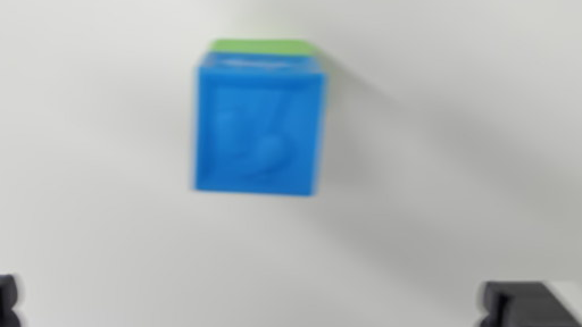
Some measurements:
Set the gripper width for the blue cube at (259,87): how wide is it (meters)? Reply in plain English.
To fit around the blue cube at (259,87), the fingers should spread 0.052 meters.
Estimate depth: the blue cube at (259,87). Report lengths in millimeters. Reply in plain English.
The blue cube at (259,87) has a depth from the camera of 233 millimeters.
